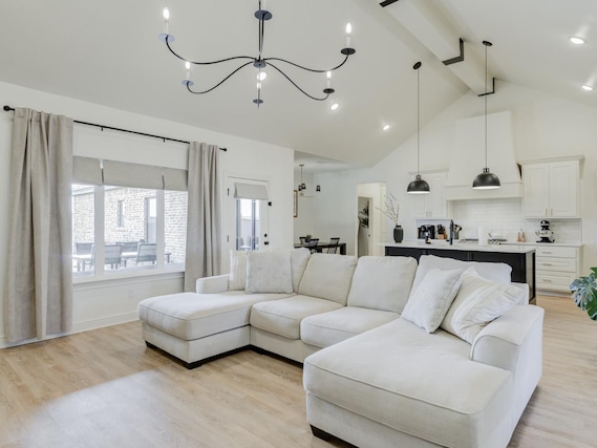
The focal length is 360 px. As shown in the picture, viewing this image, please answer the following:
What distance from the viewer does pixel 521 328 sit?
2156mm

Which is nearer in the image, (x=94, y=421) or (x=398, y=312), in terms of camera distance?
(x=94, y=421)

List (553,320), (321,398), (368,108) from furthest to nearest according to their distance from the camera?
(368,108)
(553,320)
(321,398)

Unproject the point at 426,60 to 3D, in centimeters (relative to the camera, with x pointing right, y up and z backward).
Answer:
(208, 266, -591)

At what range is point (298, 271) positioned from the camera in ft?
13.4

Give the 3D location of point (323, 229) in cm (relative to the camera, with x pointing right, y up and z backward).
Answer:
(72, -15, -1044)

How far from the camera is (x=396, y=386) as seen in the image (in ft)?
5.85

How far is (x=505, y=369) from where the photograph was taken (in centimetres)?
198

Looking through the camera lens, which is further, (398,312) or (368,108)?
(368,108)

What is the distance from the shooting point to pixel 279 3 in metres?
3.77

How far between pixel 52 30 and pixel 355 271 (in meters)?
3.65

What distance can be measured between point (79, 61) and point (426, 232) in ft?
22.1

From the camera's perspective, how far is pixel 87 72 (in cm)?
391

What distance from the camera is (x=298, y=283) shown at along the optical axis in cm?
402

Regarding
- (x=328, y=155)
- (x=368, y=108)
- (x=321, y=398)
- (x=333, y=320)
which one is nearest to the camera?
(x=321, y=398)

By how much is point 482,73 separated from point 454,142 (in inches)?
52.8

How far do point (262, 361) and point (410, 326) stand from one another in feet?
4.71

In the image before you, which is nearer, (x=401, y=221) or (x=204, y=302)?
(x=204, y=302)

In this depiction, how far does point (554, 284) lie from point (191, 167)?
6129mm

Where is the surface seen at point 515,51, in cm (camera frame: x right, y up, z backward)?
(298, 236, -499)

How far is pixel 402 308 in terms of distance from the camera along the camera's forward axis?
10.2 ft

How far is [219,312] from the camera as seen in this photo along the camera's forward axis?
3.33m

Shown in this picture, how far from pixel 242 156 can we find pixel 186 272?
2135 mm
